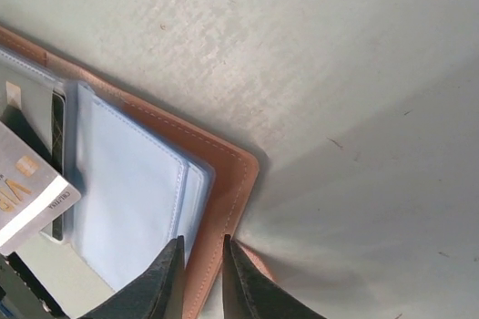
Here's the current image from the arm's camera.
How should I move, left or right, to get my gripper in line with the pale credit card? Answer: left
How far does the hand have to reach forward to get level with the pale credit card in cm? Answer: 5
